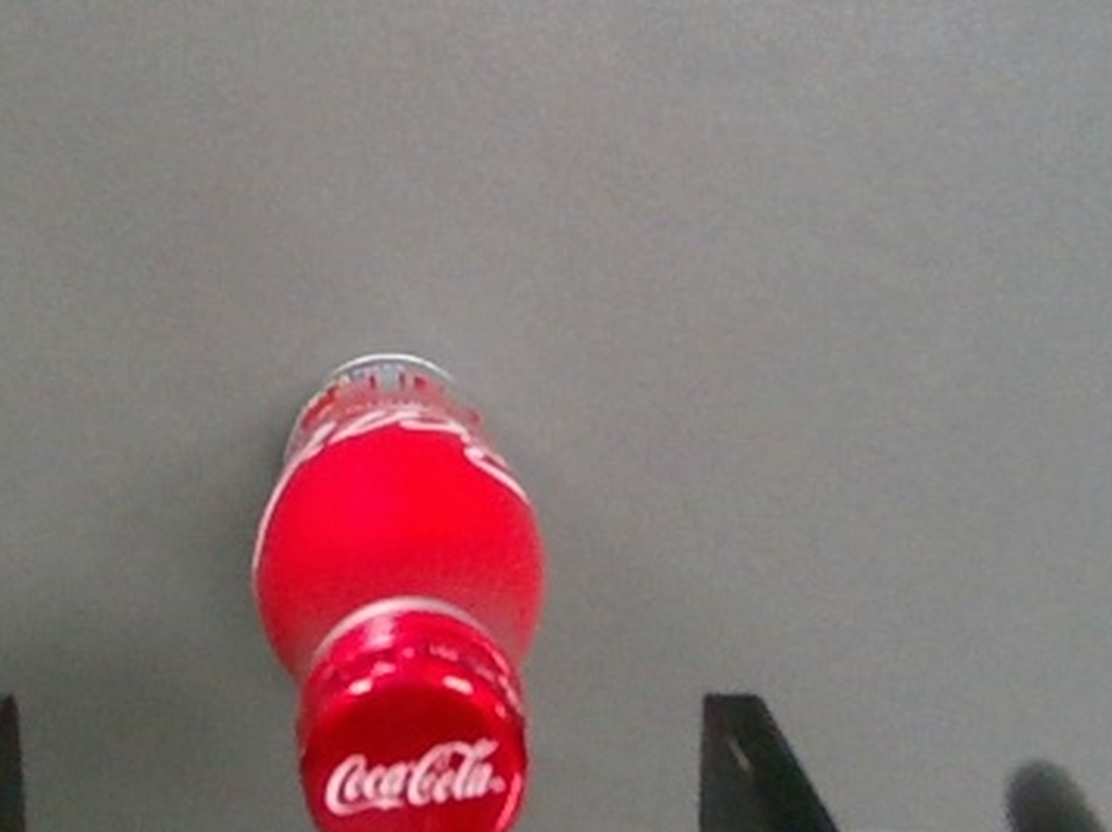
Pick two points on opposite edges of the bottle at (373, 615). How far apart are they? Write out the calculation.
Physical span ≈ 4.5 cm
Edges: (263, 615), (537, 615)
Span in the image = 537 − 263 = 274 px
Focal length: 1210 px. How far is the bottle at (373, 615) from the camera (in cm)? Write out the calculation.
Depth = focal length × physical span ÷ span in the image = 1210 × 4.5 ÷ 274 = 19.9 cm
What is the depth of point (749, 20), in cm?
32.3
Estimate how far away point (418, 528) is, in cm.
19.2
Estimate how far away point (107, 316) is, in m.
0.32
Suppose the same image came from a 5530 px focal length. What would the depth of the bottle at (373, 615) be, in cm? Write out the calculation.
Depth = focal length × physical span ÷ span in the image = 5530 × 4.5 ÷ 274 = 90.8 cm
